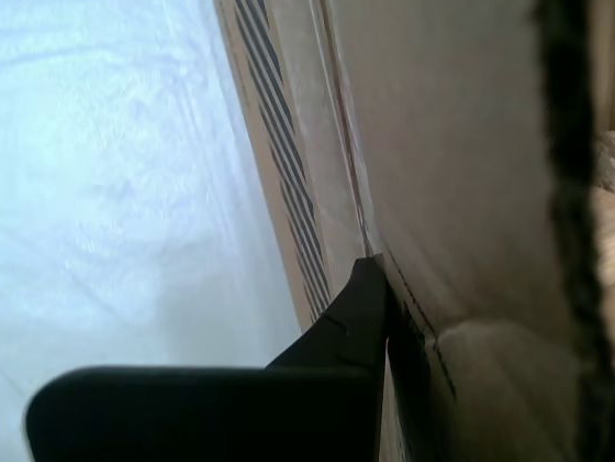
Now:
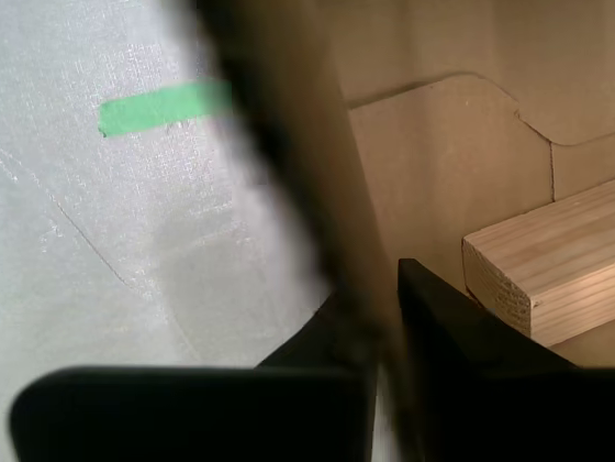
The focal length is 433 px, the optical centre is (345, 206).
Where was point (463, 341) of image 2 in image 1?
on the gripper
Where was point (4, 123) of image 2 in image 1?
out of view
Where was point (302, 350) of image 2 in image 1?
on the gripper
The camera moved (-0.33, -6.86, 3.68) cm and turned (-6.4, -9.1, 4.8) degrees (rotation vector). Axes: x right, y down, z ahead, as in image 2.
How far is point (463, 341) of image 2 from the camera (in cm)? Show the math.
Match in image 1: it moves with the camera, so can't triangulate
Depth by eye ≈ 6.4 cm
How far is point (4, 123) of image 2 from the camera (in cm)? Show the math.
Match in image 1: out of view, so can't triangulate
Depth by eye ≈ 20.3 cm
